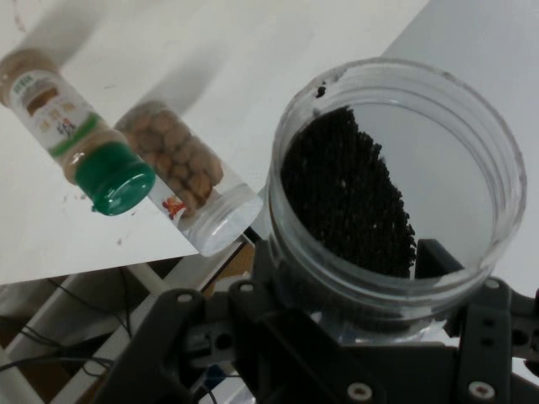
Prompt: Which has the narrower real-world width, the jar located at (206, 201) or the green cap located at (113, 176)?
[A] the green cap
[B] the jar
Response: [A] the green cap

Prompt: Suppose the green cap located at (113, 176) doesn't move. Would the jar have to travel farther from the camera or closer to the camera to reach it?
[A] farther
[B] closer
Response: [B] closer

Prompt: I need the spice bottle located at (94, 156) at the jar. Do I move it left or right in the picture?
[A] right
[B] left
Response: [A] right

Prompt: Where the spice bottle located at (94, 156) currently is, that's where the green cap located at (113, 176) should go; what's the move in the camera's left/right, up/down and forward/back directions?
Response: Left: 1.0cm; up: 1.1cm; forward: 0.3cm

